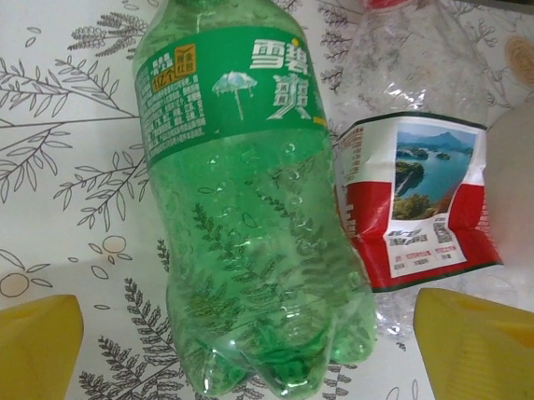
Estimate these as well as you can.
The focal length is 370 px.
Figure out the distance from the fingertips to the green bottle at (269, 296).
Something like 0.007 m.

